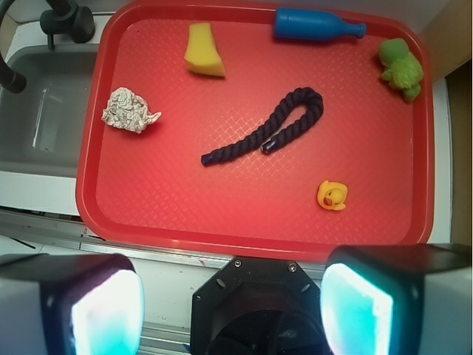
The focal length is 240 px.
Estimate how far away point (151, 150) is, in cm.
29.3
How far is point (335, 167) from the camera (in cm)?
28.7
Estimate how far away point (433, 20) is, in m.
0.26
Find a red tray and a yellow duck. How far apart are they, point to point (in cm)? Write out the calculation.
Red tray: pixel (244, 240), depth: about 27.8 cm
Yellow duck: pixel (332, 195), depth: about 26.7 cm
Offset across the image: about 10.9 cm
Depth offset = 27.8 - 26.7 = 1.1 cm
Distance = sqrt(offset across the image^2 + depth offset^2) = sqrt(10.9^2 + 1.1^2) = 11.0 cm
